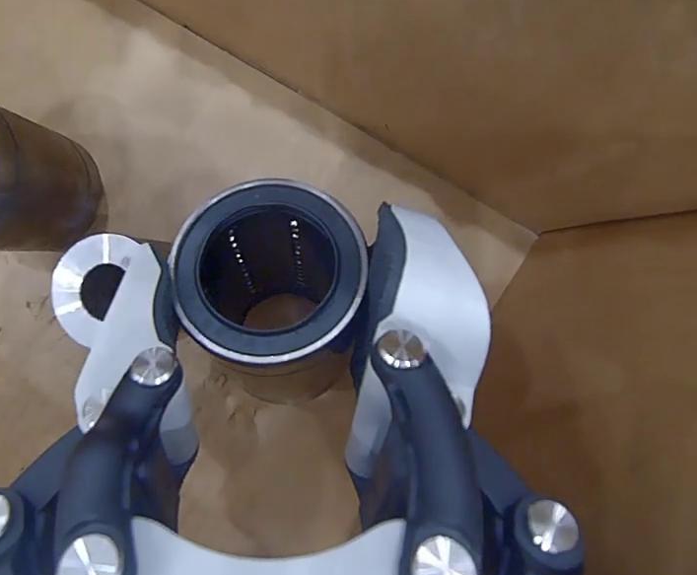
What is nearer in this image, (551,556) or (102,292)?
(551,556)

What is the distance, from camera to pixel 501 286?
19.5 cm

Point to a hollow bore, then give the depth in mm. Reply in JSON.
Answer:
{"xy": [263, 282], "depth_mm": 157}

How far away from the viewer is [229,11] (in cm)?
14.4

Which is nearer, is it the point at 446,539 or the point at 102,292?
the point at 446,539

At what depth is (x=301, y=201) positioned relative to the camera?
11.7 centimetres

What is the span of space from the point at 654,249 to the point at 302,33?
111mm

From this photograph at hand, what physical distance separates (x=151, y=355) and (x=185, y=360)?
112 mm

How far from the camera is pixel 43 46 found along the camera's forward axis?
179 mm

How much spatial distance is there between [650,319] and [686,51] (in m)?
0.06

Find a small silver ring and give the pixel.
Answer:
(88, 282)

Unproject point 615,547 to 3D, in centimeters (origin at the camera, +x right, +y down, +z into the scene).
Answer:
(4.4, 4.3, 8.3)

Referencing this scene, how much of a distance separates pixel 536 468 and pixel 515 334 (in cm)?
5.9

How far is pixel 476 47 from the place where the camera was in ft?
0.31

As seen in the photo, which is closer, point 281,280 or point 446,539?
point 446,539

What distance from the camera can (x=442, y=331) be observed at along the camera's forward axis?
0.09 meters

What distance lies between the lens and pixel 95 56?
0.18 meters

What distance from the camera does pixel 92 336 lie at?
0.14m

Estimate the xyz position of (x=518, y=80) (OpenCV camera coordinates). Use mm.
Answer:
(36, -44, 99)
